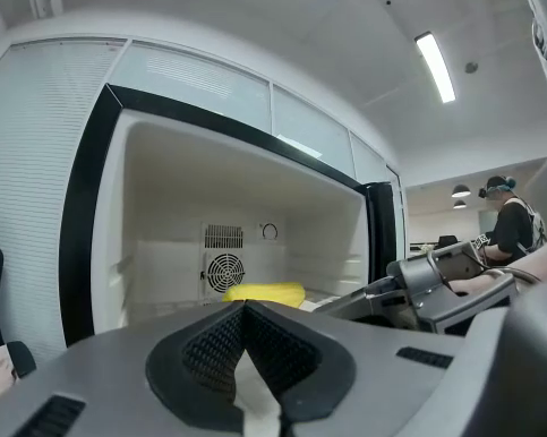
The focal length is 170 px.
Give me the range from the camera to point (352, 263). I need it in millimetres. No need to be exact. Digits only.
306
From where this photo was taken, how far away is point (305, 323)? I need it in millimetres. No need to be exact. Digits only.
78
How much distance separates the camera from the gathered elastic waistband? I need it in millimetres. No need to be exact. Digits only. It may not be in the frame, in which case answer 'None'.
None
